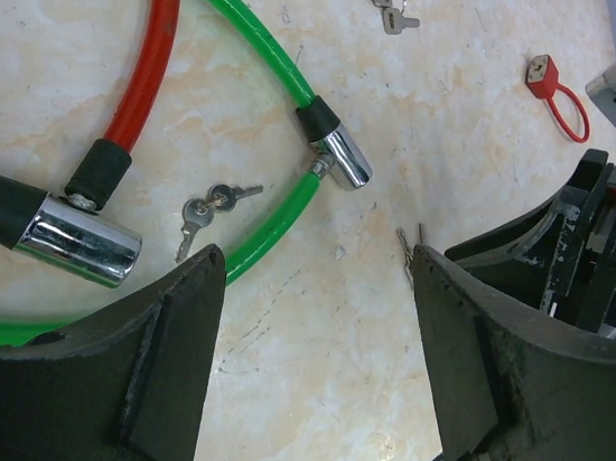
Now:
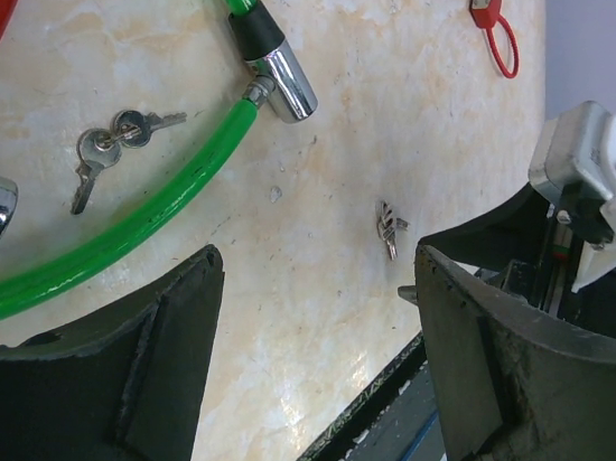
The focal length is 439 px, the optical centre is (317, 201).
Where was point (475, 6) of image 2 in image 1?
[530, 79]
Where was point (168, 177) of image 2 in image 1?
[249, 236]
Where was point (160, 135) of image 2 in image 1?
[243, 203]
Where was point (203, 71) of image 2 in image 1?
[276, 152]
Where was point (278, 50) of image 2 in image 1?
[335, 132]
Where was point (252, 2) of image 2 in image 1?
[313, 97]
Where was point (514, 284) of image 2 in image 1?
hidden
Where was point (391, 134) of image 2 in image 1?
[451, 200]
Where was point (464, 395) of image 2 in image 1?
on the gripper
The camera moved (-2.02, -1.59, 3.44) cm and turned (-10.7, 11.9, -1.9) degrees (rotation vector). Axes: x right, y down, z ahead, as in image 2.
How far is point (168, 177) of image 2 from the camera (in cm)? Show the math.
In image 1: (249, 236)
Lens distortion: small
With the camera's turn undone = (249, 236) rotated by (10.7, -11.9, 1.9) degrees = (151, 149)
Parallax in y = 149 − 177 = -28 px
Pixels from centre = 149 − 201 = -52 px
Depth = (focal length × move down − pixels from centre × move ahead) / parallax = (439 × (-1.59) − (-52) × 3.44) / (-28) = (-698.01 − (-178.88)) / (-28) = -519.13 / (-28) = 18.5 cm
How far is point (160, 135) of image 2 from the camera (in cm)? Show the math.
In image 1: (243, 203)
Lens distortion: small
With the camera's turn undone = (243, 203) rotated by (10.7, -11.9, 1.9) degrees = (143, 113)
Parallax in y = 113 − 135 = -22 px
Pixels from centre = 113 − 201 = -88 px
Depth = (focal length × move down − pixels from centre × move ahead) / parallax = (439 × (-1.59) − (-88) × 3.44) / (-22) = (-698.01 − (-302.72)) / (-22) = -395.29 / (-22) = 18.0 cm
